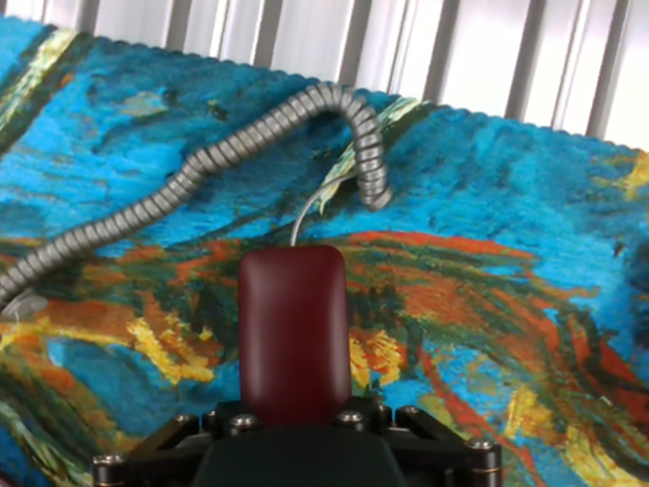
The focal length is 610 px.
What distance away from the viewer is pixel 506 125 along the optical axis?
0.948 ft

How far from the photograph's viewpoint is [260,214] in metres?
0.28

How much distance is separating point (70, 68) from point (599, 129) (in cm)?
24.4

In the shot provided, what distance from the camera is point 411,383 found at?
0.30 metres

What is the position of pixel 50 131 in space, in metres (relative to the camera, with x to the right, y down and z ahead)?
(-0.123, -0.050, 0.271)

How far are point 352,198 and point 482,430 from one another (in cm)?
13.0

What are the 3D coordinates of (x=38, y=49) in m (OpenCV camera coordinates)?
(-0.126, -0.086, 0.268)

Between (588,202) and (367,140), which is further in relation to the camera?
(588,202)

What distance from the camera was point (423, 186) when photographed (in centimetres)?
28.8

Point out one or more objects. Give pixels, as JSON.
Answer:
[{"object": "handset", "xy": [295, 332]}]

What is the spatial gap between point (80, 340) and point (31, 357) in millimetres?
24

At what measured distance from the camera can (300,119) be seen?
0.892 ft

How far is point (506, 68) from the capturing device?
11.32 inches

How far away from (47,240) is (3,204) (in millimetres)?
25

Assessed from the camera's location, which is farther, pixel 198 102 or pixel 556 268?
pixel 556 268

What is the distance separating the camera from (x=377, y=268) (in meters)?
0.29

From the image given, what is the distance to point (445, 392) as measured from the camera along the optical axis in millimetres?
298
